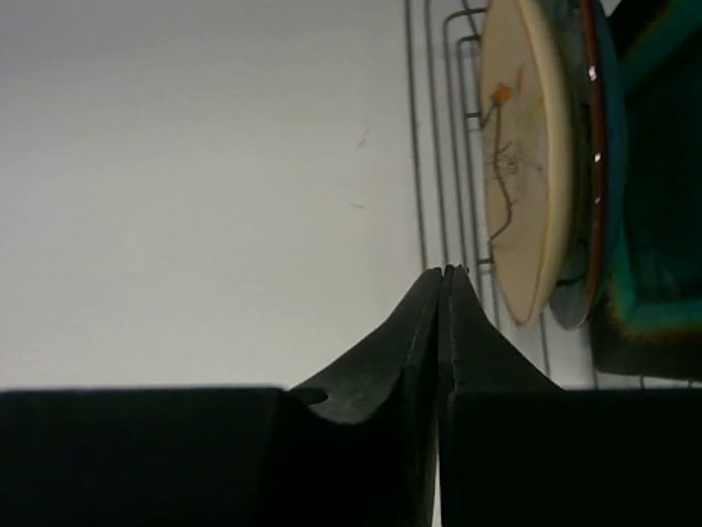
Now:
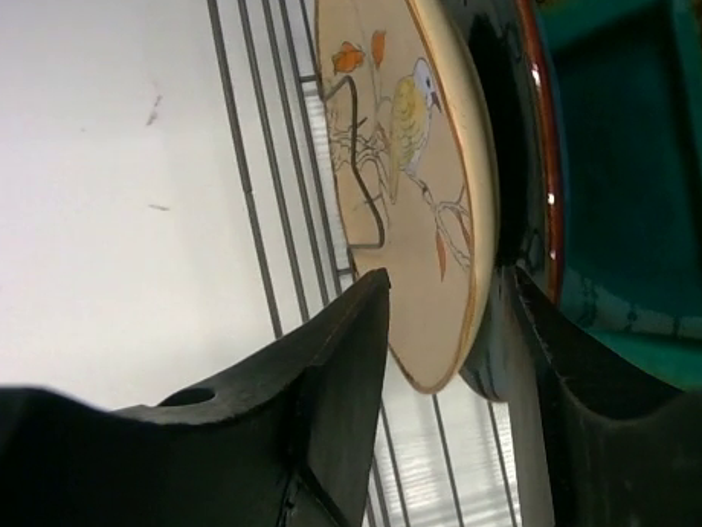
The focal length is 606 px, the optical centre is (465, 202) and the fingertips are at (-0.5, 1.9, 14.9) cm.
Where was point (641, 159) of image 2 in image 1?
out of view
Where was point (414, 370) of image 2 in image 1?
[516, 312]
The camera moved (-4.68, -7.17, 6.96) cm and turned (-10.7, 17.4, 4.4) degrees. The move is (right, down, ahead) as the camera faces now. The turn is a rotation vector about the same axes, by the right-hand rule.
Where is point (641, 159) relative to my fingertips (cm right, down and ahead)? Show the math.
Match in image 1: out of view, so can't triangulate
Depth by eye ≈ 22.5 cm
Right of the camera = (x - centre x) · depth / focal length = (641 - 465) · 22.5 / 606 = 6.5 cm
Down from the camera = (y - centre y) · depth / focal length = (159 - 202) · 22.5 / 606 = -1.6 cm
Offset = (right, down, depth) - fingertips = (6.5, -1.6, 22.5) - (-0.5, 1.9, 14.9) = (7.0, -3.5, 7.6) cm
Would the fingertips close on that exact spot? no
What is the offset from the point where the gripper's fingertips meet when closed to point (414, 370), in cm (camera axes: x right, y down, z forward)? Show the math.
Match in image 1: (516, 312)
Lens distortion: small
Corrected for the turn = (516, 312) rotated by (10.7, -17.4, -4.4) degrees = (334, 201)
Parallax in y = 201 - 370 = -169 px
Pixels from centre = 201 - 202 = -1 px
Depth = (focal length · move down - pixels from centre · move ahead) / parallax = (606 · (-7.17) - (-1) · 6.96) / (-169) = (-4345.02 - (-6.96)) / (-169) = -4338.06 / (-169) = 25.7 cm
Right of the camera = (x - centre x) · depth / focal length = (414 - 465) · 25.7 / 606 = -2.2 cm
Down from the camera = (y - centre y) · depth / focal length = (370 - 202) · 25.7 / 606 = 7.1 cm
Offset = (right, down, depth) - fingertips = (-2.2, 7.1, 25.7) - (-0.5, 1.9, 14.9) = (-1.7, 5.2, 10.8) cm
Would the fingertips close on that exact spot? no
